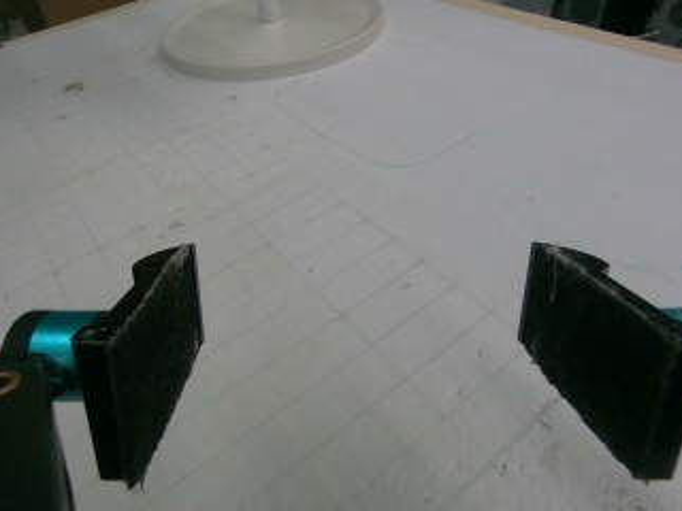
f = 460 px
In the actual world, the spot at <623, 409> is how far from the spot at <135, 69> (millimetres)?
Around 444 millimetres
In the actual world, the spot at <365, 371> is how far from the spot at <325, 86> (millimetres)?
Around 243 millimetres
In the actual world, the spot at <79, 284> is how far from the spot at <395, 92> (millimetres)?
Around 240 millimetres
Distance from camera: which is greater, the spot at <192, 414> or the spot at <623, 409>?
The spot at <192, 414>
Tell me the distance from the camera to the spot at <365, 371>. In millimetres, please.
Around 177 millimetres
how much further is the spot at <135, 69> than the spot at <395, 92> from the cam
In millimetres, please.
Around 70 millimetres
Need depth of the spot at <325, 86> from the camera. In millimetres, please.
Around 348 millimetres
